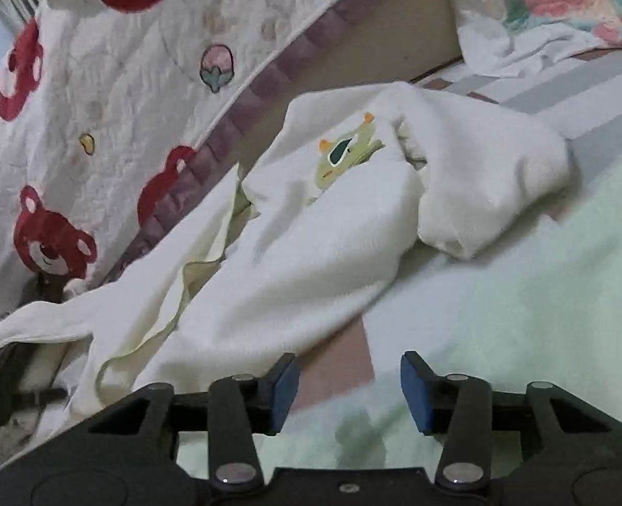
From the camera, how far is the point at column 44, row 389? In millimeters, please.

531 mm

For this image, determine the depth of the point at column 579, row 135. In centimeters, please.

24.2 cm

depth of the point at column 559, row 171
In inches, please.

8.2 in

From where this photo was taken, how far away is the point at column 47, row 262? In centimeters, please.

73.6 cm

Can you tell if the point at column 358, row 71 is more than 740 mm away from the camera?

no

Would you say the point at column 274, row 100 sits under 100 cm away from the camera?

yes

